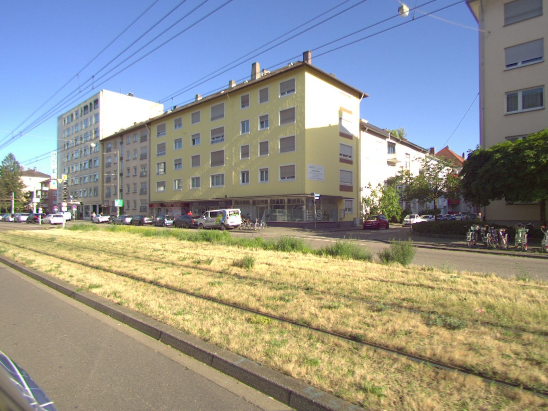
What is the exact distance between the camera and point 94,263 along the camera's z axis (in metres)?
9.61

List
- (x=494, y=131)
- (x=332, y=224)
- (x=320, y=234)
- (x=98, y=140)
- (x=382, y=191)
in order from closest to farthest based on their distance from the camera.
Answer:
(x=494, y=131)
(x=320, y=234)
(x=332, y=224)
(x=382, y=191)
(x=98, y=140)

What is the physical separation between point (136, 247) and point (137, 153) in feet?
156

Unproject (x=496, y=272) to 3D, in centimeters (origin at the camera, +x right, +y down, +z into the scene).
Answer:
(601, 176, 896)

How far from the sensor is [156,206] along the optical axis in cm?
5230

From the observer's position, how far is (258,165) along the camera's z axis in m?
37.0

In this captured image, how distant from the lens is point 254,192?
37.4 m

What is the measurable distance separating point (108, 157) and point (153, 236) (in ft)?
180

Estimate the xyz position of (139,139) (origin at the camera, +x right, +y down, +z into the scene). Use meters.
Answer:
(-21.83, -10.55, 56.87)

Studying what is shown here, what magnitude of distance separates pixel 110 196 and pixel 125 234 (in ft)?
162

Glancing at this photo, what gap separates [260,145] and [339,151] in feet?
28.3

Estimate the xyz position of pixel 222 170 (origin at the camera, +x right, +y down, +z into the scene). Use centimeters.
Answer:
(-620, -409, 4148)

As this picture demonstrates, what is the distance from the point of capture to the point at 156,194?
5271cm

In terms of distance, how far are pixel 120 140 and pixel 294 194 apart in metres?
42.4

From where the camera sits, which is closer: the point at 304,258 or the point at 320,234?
the point at 304,258

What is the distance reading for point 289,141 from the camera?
33956 mm

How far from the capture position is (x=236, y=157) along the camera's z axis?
39.6m

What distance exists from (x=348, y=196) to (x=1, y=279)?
33.3 metres

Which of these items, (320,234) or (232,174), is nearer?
(320,234)

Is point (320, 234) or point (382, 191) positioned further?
point (382, 191)

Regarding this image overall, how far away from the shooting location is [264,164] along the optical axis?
36375 millimetres

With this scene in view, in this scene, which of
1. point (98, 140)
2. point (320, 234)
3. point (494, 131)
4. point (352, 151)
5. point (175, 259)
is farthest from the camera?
point (98, 140)

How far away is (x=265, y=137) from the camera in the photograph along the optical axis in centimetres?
3628
